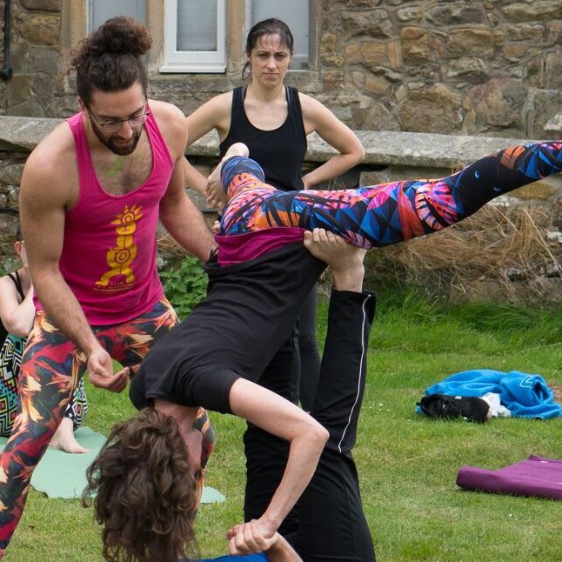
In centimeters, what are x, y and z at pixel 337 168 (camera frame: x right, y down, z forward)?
(29, -57, 1192)

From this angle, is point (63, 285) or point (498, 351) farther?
point (498, 351)

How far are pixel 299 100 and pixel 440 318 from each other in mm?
5352

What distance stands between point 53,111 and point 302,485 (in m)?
14.3

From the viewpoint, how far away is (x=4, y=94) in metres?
20.2

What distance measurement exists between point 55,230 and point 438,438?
4.83m

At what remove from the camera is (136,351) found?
297 inches

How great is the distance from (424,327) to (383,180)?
121cm

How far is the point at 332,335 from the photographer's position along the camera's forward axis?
7.13 m

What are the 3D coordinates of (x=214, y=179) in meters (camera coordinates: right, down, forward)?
(-0.23, -0.35, 8.10)

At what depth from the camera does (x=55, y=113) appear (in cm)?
2002

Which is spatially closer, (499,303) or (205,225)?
(205,225)

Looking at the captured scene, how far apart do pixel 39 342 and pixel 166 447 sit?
1.29m

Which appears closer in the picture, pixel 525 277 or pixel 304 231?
pixel 304 231

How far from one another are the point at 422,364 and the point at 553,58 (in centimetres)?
388

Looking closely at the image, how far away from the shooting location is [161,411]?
6305mm

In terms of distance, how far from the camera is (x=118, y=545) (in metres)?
6.09

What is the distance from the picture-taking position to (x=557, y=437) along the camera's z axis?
11677mm

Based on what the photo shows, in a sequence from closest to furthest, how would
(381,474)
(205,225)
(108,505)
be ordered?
(108,505) < (205,225) < (381,474)

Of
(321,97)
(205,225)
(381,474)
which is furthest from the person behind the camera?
(321,97)

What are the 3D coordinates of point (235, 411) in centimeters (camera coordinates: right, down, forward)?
(-12, 33, 599)

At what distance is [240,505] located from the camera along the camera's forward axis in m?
9.43

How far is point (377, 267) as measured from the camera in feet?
54.9
